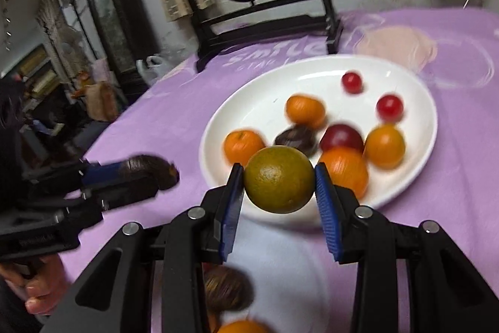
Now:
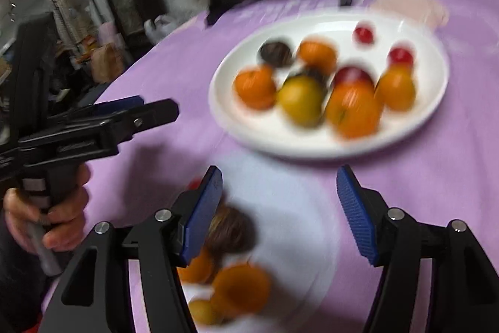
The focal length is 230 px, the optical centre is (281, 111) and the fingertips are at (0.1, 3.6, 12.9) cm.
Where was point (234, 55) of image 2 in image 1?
[223, 110]
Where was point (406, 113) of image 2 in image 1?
[396, 169]
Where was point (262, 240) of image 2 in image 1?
[259, 299]
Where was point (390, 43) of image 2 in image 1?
[378, 92]
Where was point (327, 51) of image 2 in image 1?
[315, 106]
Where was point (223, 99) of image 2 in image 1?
[213, 162]
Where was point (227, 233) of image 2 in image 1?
[226, 293]
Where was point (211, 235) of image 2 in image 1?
[212, 294]
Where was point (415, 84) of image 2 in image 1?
[405, 135]
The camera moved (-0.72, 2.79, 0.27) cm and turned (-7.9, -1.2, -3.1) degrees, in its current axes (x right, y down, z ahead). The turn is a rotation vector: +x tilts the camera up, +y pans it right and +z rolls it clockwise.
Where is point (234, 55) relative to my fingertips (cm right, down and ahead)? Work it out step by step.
In image 1: (223, 110)
Lens distortion: too large to triangulate
Estimated depth ≈ 29.2 cm
Right of the camera ≈ -6.2 cm
Down from the camera ≈ -7.4 cm
Offset = (right, down, depth) − fingertips = (-6.2, -7.4, 29.2) − (0.1, 3.6, 12.9) = (-6.3, -11.0, 16.3) cm
Between the fingers? no
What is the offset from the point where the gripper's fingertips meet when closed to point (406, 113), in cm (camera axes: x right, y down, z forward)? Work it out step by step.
In image 1: (396, 169)
Lens distortion: too large to triangulate
Estimated depth ≈ 17.7 cm
Right of the camera ≈ 10.8 cm
Down from the camera ≈ 0.2 cm
Offset = (right, down, depth) − fingertips = (10.8, 0.2, 17.7) − (0.1, 3.6, 12.9) = (10.7, -3.4, 4.8) cm
Between the fingers? no
